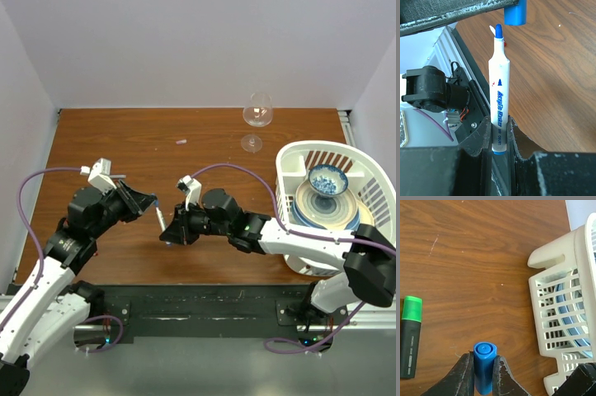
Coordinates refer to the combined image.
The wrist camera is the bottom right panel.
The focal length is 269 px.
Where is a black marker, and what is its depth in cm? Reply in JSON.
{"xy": [409, 338], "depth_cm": 34.0}
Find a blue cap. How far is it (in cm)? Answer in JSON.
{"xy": [484, 355], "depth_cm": 13.3}
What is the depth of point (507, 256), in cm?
55.2
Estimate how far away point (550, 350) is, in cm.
53.9
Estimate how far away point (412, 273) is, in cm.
37.6
